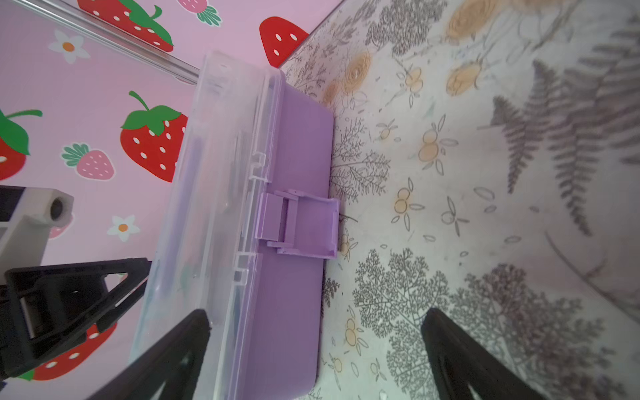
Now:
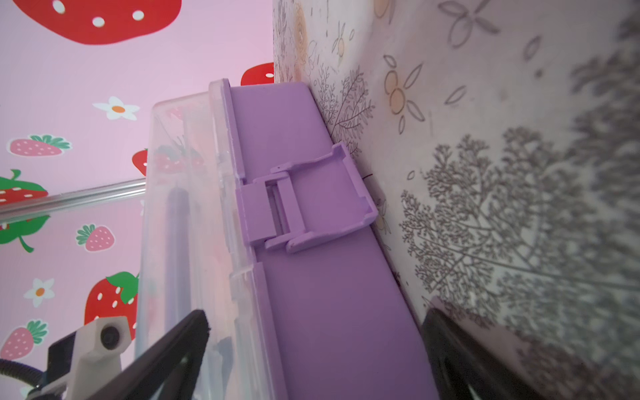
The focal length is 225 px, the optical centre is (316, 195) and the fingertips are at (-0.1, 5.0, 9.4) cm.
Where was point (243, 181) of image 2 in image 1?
[267, 186]
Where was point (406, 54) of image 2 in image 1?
[420, 194]
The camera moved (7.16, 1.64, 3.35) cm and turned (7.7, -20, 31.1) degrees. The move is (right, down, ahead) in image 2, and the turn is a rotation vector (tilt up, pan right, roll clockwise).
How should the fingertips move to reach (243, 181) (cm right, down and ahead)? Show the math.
Same point in image 1: (267, 186)
Lens distortion: small
With the camera's turn undone = (267, 186) rotated by (-7.7, 20, -31.1) degrees = (353, 221)
Shift in x = 353 − 243 = 110 px
Pixels from centre = 353 − 316 = 37 px
Depth = (focal length × move right − pixels from centre × move ahead) ÷ shift = (225 × 7.16 − 37 × 3.35) ÷ 110 = (1611 − 123.95) ÷ 110 = 1487.05 ÷ 110 = 13.5 cm
Right of the camera = (x − centre x) × depth ÷ focal length = (243 − 316) × 13.5 ÷ 225 = -4.4 cm
Down from the camera = (y − centre y) × depth ÷ focal length = (181 − 195) × 13.5 ÷ 225 = -0.8 cm
Offset = (right, down, depth) − fingertips = (-4.4, -0.8, 13.5) − (-0.1, 5.0, 9.4) = (-4.3, -5.8, 4.1) cm
Between the fingers? no
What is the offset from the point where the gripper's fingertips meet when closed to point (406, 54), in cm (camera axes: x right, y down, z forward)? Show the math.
Same point in image 1: (420, 194)
Lens distortion: small
With the camera's turn undone = (420, 194) rotated by (-7.7, 20, -31.1) degrees = (520, 135)
Shift in x = 520 − 406 = 114 px
Pixels from centre = 520 − 316 = 204 px
Depth = (focal length × move right − pixels from centre × move ahead) ÷ shift = (225 × 7.16 − 204 × 3.35) ÷ 114 = (1611 − 683.4) ÷ 114 = 927.6 ÷ 114 = 8.1 cm
Right of the camera ≈ 3.3 cm
Down from the camera ≈ -4.8 cm
Offset = (right, down, depth) − fingertips = (3.3, -4.8, 8.1) − (-0.1, 5.0, 9.4) = (3.4, -9.8, -1.3) cm
Between the fingers? no
